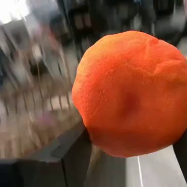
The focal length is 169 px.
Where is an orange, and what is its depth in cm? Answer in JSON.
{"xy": [134, 93], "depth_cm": 8.2}
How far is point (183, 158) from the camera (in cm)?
8.7
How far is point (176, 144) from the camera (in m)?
0.093
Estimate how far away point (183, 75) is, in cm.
8.1
